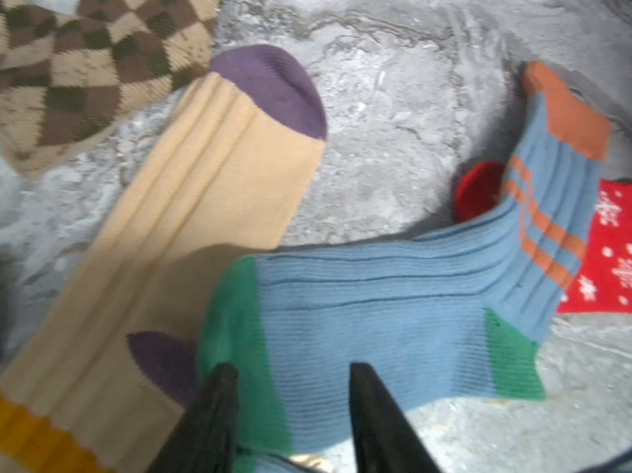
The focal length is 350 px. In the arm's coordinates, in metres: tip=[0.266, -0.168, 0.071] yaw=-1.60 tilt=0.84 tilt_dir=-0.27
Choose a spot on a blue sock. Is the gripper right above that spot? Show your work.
Blue sock: at (386, 303)
Where the gripper would land: (268, 368)
Error right in the image: about 0.053 m
Error up in the image: about 0.024 m
Image right, in the arm's axes = (cos(yaw), sin(yaw)) = (cos(-1.60), sin(-1.60)) = (-0.029, -1.000)
Image up, in the arm's axes = (-sin(yaw), cos(yaw)) = (1.000, -0.029)
Move = error right * image right + error up * image up = 0.053 * (-0.029, -1.000) + 0.024 * (1.000, -0.029) = (0.022, -0.054) m
New position = tip + move = (0.266, -0.168) + (0.022, -0.054) = (0.288, -0.222) m
Length of the move = sqrt(0.022^2 + (-0.054)^2) = 0.058 m
Lined up (within 0.02 m)? 0.058 >= 0.02, so no
